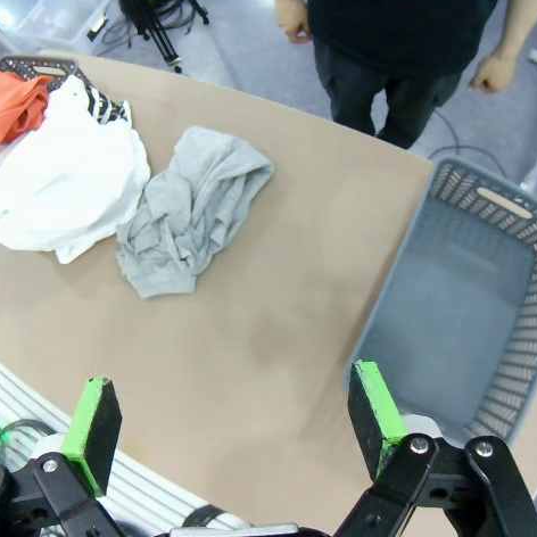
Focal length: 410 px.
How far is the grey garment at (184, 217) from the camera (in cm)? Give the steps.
True size ≈ 26.3 cm
Endpoints: (134, 287), (241, 140)
Apparent size = √((241 - 134)² + (287 - 140)²) = 182 px
Distance = focal length · true size / apparent size = 410 · 26.3 / 182 = 59.2 cm
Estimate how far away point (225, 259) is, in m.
0.593
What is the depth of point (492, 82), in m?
0.612
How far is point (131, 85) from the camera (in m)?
0.668
